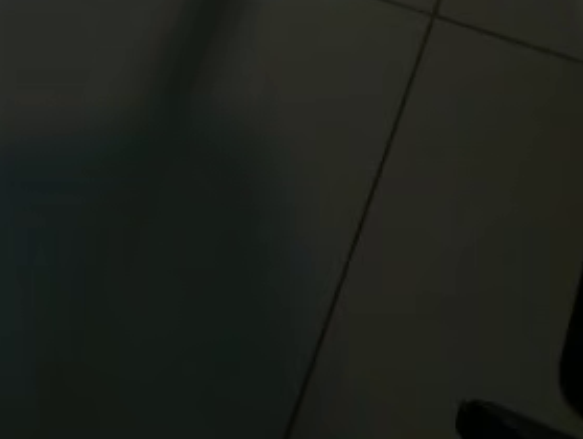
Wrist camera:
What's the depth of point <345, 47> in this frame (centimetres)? 88.4 centimetres
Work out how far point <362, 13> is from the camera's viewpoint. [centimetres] 90.3 centimetres
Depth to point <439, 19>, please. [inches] 35.9 inches
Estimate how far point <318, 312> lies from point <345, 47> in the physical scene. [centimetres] 28.5 centimetres
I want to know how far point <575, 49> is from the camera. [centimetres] 91.9 centimetres
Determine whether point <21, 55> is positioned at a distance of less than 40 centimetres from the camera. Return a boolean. false
